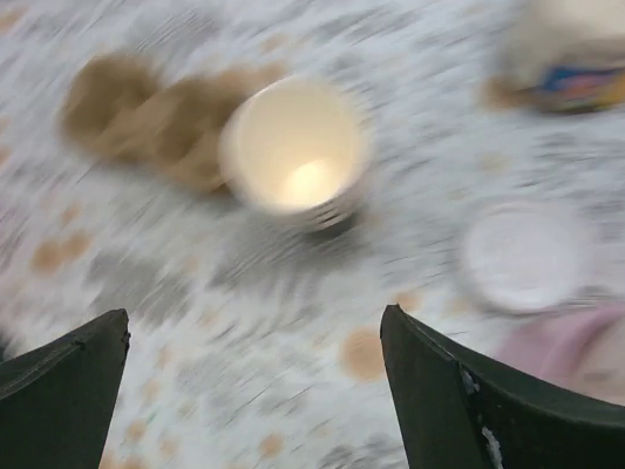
If crop_x is updated from the cup's center x to the white lid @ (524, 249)'s center x, does the crop move toward the left or right?
right
A tight bounding box around the cup must grow to also include the white lid. Which side edge has to be pushed outward, the right or left one?
right
In a NumPy image array indexed as img[row, col] with row 0 at the top, is the row index of the cup larger than that of the white lid?
no
